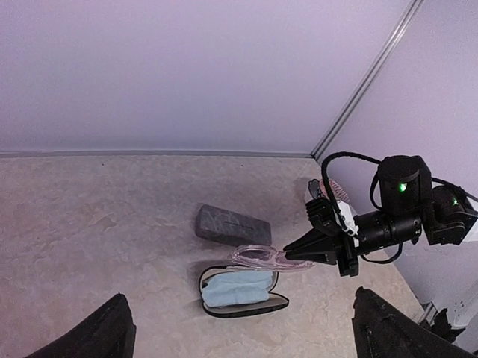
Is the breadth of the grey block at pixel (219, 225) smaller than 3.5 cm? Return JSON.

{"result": false}

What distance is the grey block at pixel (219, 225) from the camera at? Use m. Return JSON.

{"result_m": 0.524}

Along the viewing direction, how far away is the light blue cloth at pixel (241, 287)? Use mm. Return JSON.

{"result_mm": 462}

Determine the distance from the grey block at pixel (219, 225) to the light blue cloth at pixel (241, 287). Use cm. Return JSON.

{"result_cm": 13.2}

